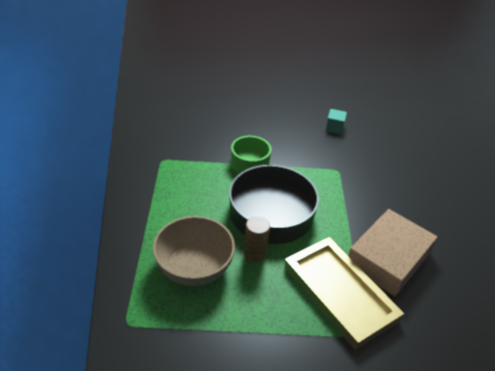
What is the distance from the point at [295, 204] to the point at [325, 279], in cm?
about 13.3 cm

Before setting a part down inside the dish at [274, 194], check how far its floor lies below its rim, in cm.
about 3.0 cm

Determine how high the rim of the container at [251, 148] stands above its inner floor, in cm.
about 2.5 cm

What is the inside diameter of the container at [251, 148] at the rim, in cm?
about 5.4 cm

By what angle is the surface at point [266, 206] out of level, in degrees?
about 0°

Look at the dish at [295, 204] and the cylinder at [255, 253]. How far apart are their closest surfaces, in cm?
about 0.6 cm

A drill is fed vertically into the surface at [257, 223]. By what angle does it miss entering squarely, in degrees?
about 0°

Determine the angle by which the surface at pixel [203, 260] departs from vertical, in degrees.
about 90°

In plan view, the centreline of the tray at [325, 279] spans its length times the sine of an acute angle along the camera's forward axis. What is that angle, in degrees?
about 57°

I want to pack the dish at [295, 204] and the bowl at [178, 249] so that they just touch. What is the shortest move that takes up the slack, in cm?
about 3.2 cm

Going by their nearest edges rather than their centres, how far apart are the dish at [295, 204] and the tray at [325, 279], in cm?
about 2.8 cm

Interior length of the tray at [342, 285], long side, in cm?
about 11.4 cm

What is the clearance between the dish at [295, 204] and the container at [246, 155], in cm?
about 1.7 cm

